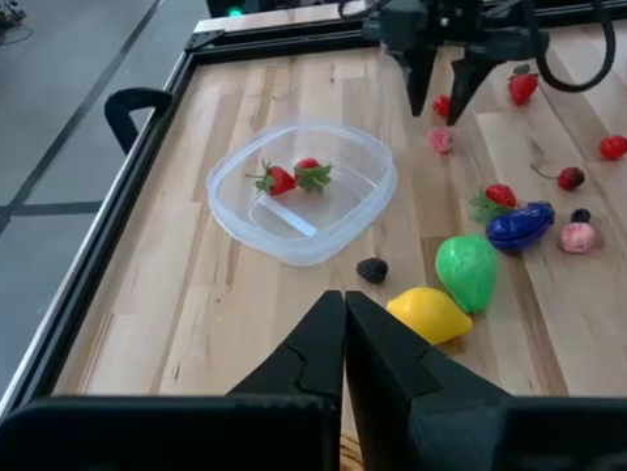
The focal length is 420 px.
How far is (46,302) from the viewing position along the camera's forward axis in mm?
1659

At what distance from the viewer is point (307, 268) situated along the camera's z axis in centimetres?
41.2

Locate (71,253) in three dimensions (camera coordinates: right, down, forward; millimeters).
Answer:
(-1058, 78, 1829)

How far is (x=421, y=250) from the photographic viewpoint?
407mm

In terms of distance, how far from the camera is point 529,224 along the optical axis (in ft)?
1.212

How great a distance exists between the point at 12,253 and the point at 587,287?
2.204 metres

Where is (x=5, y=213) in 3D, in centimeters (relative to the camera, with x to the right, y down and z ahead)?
(-153.4, -10.7, 208.2)

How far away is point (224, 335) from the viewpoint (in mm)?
374

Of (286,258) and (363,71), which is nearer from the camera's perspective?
(286,258)

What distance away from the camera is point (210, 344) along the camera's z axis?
14.56 inches

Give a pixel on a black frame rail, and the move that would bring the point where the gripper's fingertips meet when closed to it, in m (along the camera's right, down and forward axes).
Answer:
(139,111), offset (-0.277, -0.209, 0.536)

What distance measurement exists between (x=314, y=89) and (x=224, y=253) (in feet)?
1.048

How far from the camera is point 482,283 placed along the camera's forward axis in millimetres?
330

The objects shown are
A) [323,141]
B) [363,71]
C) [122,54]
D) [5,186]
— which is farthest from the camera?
[122,54]

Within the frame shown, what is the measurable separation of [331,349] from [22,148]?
3001 mm

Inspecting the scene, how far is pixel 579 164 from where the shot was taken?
1.496 feet

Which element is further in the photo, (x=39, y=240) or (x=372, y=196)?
(x=39, y=240)

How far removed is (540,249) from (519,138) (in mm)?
169
